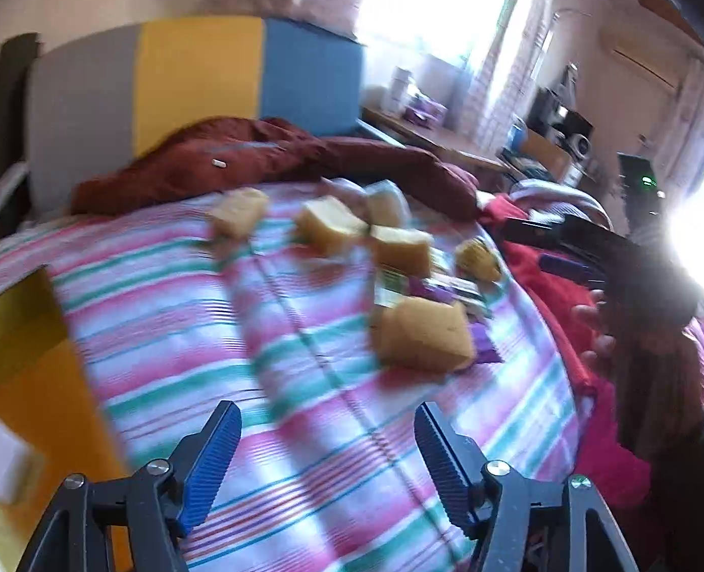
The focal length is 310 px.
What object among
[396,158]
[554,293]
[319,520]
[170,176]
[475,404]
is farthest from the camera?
[396,158]

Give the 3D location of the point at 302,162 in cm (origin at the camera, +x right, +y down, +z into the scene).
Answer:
(-8.0, -21.1, 49.3)

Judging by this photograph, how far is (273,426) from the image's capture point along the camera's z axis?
0.699 ft

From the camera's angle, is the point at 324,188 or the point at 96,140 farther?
the point at 96,140

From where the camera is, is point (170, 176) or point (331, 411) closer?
point (331, 411)

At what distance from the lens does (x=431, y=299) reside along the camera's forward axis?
317 mm

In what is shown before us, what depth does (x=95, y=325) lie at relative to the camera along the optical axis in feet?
0.706

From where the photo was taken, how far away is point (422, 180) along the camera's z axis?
558 mm

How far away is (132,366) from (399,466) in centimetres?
22.9

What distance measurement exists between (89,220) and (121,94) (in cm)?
58.7

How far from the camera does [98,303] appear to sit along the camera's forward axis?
0.762ft

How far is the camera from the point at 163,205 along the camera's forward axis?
364mm

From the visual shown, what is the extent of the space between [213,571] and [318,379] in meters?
0.171

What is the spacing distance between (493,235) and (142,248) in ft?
1.864

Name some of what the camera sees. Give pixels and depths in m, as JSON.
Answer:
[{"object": "striped tablecloth", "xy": [283, 372], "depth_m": 0.242}]

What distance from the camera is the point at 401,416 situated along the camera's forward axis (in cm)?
23.8

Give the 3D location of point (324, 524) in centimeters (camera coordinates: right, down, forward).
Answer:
(-1.5, 16.0, 16.5)

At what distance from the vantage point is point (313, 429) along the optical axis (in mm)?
212
